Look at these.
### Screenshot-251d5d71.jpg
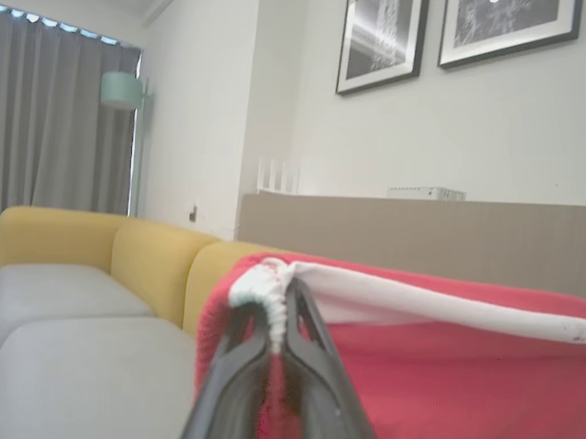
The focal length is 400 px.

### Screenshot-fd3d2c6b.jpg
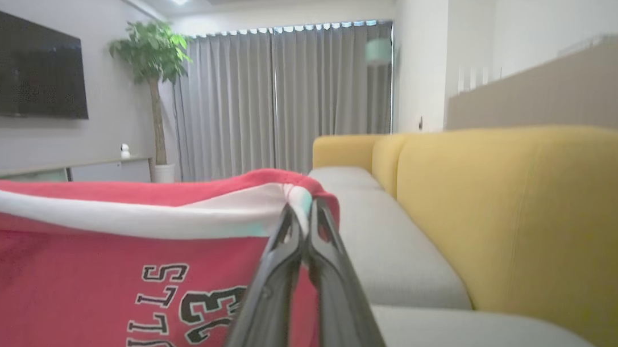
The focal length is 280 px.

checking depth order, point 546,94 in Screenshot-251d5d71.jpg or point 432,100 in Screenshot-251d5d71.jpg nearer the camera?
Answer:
point 546,94 in Screenshot-251d5d71.jpg
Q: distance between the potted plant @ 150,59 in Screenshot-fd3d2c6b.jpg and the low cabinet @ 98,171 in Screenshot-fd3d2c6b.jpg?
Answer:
about 4.7 feet
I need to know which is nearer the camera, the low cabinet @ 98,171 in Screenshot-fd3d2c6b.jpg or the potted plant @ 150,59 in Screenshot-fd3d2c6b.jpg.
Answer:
the low cabinet
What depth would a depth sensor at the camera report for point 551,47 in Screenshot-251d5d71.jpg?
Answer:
about 3.9 feet
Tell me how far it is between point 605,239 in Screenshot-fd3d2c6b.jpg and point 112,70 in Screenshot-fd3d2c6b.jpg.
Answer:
about 12.2 feet
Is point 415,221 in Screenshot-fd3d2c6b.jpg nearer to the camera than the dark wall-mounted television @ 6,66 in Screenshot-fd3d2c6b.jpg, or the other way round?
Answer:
point 415,221 in Screenshot-fd3d2c6b.jpg
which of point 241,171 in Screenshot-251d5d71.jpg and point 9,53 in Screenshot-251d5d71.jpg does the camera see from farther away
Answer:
point 9,53 in Screenshot-251d5d71.jpg
